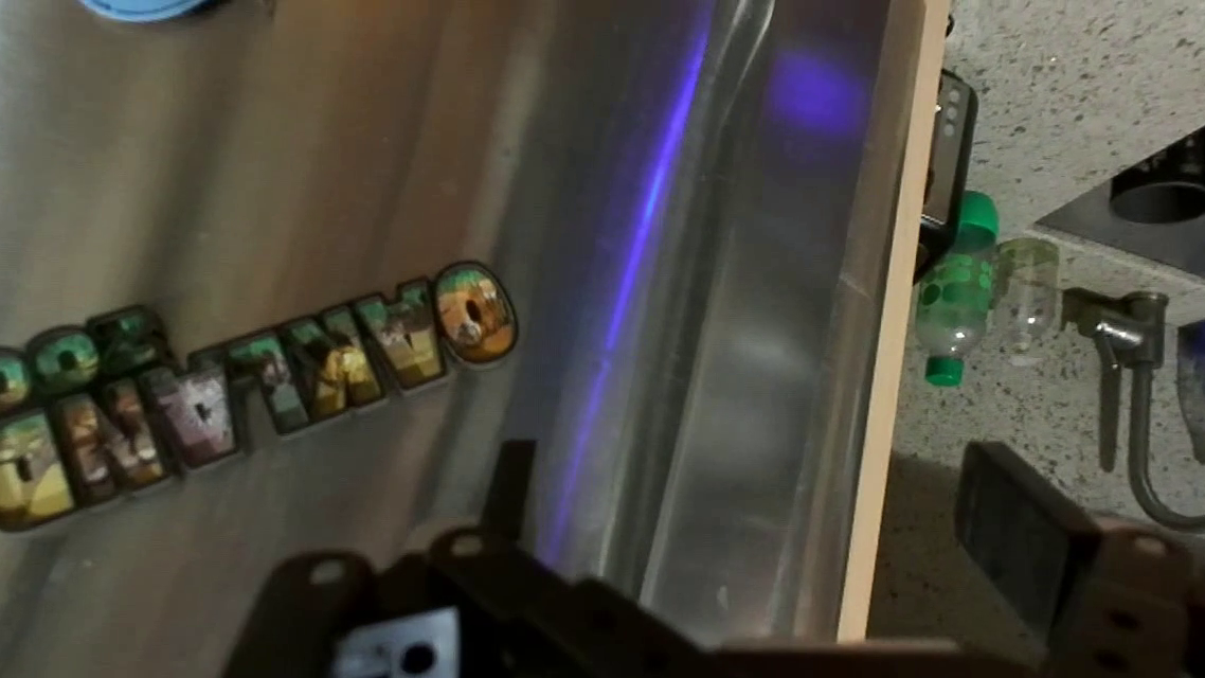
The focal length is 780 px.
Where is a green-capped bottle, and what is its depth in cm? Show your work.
Position in the image: (957, 284)
Opposite edges: (941, 386), (971, 192)
Size in pixels = √((971 − 941)² + (386 − 192)²) = 196 px
Physical size ≈ 26.8 cm
Depth = focal length × physical size / size in pixels = 780 × 26.8 / 196 = 106.7 cm
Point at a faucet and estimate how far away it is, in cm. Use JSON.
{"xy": [1122, 321], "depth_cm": 120.2}
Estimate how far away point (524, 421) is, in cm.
24.6
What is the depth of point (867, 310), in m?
0.30
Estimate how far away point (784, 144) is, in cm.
29.1
